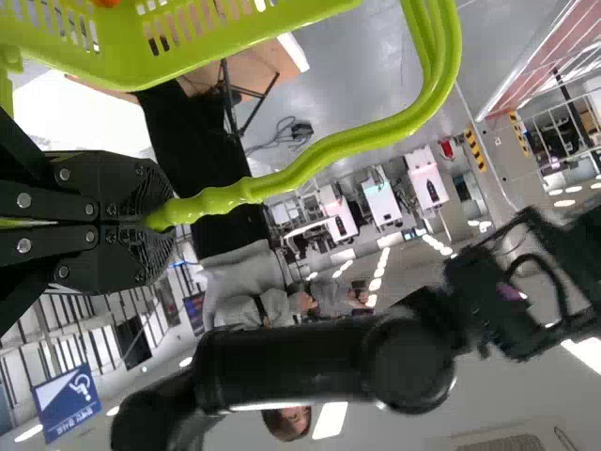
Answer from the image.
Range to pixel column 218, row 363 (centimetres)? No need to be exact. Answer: About 34 centimetres
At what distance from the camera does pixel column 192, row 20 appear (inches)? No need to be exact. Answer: About 15 inches
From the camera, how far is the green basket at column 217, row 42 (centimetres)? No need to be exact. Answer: About 39 centimetres
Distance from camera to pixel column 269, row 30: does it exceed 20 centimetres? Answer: Yes
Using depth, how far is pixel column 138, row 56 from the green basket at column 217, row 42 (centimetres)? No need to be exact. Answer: About 8 centimetres
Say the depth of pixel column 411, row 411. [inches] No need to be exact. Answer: About 11 inches
